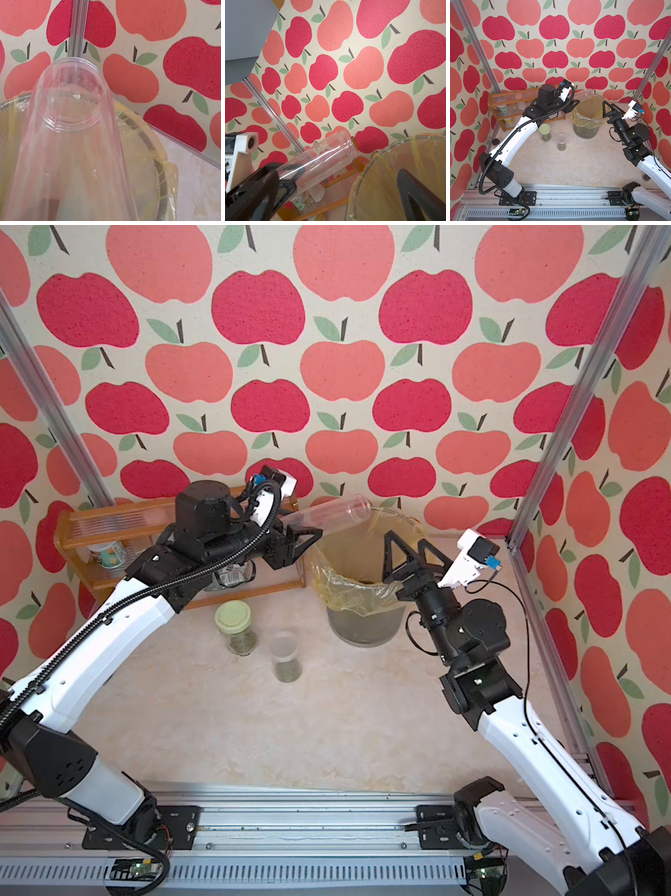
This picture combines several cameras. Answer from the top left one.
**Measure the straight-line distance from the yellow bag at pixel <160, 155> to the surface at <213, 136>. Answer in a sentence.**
The yellow bag at pixel <160, 155> and the surface at <213, 136> are 0.494 metres apart.

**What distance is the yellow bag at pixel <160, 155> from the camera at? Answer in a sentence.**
The estimated depth of the yellow bag at pixel <160, 155> from the camera is 0.307 metres.

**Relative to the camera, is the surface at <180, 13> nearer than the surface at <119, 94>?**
yes

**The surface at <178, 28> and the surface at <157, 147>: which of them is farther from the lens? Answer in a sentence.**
When the surface at <178, 28> and the surface at <157, 147> are compared by camera distance, the farther is the surface at <178, 28>.

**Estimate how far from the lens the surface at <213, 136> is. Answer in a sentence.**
The surface at <213, 136> is at a depth of 0.751 metres.

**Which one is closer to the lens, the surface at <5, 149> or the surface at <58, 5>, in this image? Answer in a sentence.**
Between the surface at <5, 149> and the surface at <58, 5>, the lens is nearest to the surface at <5, 149>.

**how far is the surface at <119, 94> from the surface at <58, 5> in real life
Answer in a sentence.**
The Euclidean distance from the surface at <58, 5> to the surface at <119, 94> measures 0.324 metres.

